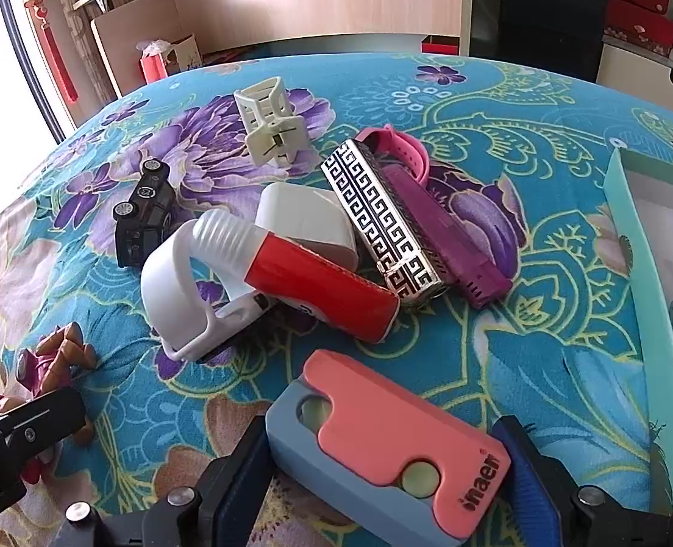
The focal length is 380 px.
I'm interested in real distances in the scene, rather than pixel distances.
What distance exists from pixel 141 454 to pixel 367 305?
0.331ft

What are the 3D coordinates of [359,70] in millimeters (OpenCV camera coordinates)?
(16, -189, 310)

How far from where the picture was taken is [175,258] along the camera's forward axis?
0.11 metres

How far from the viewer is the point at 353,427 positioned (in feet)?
0.32

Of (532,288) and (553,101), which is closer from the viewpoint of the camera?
(532,288)

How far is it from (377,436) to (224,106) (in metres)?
0.31

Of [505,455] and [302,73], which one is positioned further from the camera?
[302,73]

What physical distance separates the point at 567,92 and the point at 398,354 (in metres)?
0.28

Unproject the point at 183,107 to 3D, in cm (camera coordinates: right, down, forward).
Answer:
(-15.8, -17.2, 33.3)

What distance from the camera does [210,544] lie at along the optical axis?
5.9 cm

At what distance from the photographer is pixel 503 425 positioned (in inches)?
3.73

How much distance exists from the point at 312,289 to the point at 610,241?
148 millimetres

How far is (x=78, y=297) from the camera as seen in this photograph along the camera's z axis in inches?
6.96

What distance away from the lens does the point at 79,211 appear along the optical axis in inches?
9.41

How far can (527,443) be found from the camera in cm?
8.6

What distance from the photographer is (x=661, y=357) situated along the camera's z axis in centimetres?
8.9

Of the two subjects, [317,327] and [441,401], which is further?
[317,327]

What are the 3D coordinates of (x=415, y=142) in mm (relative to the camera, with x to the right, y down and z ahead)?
(42, -74, 196)

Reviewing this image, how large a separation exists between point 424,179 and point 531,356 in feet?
0.34

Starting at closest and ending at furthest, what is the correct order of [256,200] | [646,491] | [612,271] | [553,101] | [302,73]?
[646,491] < [612,271] < [256,200] < [553,101] < [302,73]

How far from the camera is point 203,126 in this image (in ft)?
0.94

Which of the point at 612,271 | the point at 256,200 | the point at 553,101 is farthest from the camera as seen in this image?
the point at 553,101

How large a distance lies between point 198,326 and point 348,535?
77 millimetres
